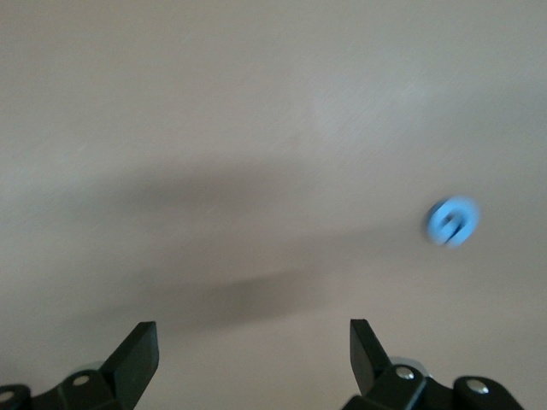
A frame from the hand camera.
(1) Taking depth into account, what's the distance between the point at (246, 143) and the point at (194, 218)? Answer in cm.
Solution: 6.5 cm
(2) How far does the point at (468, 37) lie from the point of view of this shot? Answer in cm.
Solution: 22.3 cm
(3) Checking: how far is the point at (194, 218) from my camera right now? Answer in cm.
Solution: 23.8 cm
